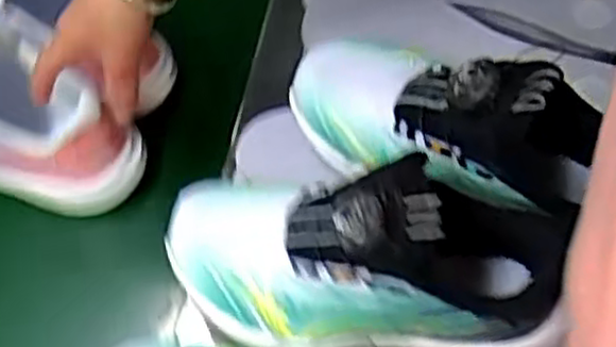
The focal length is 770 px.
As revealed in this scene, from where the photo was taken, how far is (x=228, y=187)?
17.31 inches

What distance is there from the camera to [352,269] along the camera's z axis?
393 mm

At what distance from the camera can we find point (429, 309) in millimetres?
396

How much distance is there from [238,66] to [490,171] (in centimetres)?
33.3

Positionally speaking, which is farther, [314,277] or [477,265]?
[477,265]

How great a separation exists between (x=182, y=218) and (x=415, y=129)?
0.454 feet

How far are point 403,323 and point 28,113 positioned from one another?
355mm

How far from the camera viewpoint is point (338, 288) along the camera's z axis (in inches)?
15.86

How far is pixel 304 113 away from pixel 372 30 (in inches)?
5.21

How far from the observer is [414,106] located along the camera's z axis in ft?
1.409

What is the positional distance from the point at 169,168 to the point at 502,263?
0.331 m

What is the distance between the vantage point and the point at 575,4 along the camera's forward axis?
564 millimetres

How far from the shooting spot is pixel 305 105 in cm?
46.6

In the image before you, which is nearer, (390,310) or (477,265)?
(390,310)

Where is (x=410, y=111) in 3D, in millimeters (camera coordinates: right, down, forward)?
(56, -34, 430)

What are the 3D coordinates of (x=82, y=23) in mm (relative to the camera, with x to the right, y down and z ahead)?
(-142, -94, 474)

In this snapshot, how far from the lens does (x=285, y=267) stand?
0.418 metres

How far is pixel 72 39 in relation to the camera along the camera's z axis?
1.591ft

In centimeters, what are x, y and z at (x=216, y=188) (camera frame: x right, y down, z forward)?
(-5.3, 0.9, 43.8)
